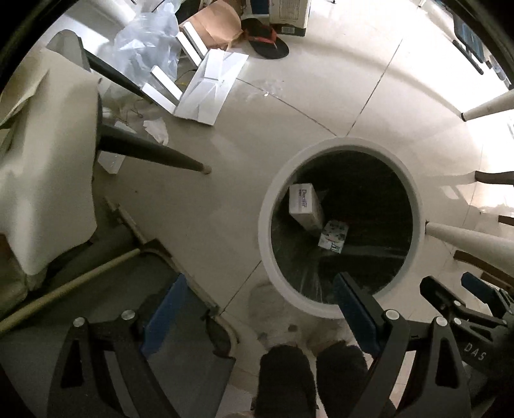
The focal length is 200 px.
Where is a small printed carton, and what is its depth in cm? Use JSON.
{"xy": [334, 236], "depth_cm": 35.8}
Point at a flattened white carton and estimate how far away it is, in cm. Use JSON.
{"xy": [209, 86], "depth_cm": 45.1}
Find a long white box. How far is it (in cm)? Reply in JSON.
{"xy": [304, 204], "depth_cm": 27.8}
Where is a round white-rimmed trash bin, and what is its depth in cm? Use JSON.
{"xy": [266, 225], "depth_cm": 24.4}
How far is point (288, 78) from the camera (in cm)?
45.7
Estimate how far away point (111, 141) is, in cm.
14.1
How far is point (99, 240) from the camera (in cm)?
35.4
